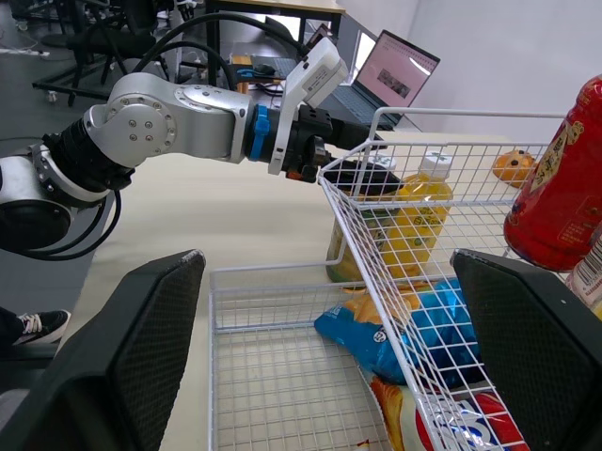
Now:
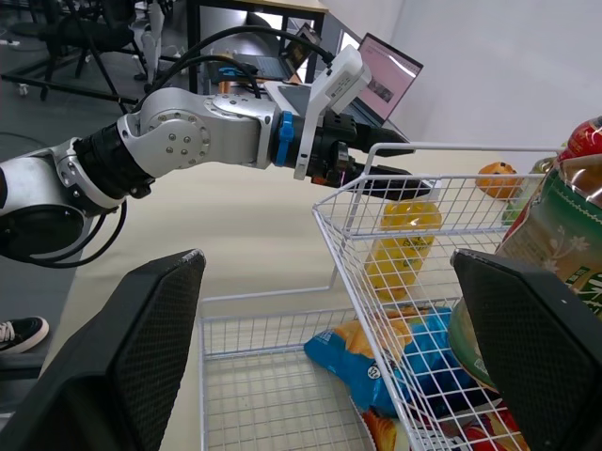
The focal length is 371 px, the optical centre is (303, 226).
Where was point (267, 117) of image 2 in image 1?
moved
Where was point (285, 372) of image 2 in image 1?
[295, 347]
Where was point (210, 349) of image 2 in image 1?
[221, 322]
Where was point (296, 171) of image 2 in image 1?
moved
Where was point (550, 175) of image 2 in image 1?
moved
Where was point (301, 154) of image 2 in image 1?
moved
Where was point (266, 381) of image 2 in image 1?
[276, 354]
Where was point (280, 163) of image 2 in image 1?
moved
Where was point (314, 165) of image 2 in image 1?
moved
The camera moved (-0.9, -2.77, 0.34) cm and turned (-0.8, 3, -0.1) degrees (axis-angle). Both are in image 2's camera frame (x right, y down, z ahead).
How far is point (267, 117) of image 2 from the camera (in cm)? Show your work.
In image 1: it moved, so can't triangulate
Depth by eye: about 30.9 cm
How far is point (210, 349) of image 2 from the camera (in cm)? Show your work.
In image 1: (221, 322)
Lens distortion: small
Corrected for the turn = (221, 322) rotated by (0.8, -3, 0.1) degrees = (201, 318)
Parallax in y = 318 - 349 = -31 px
Pixels from centre = 318 - 226 = 92 px
Depth = (focal length * move down - pixels from centre * move ahead) / parallax = (371 * (-2.77) - 92 * 0.34) / (-31) = (-1027.67 - 31.28) / (-31) = -1058.95 / (-31) = 34.2 cm
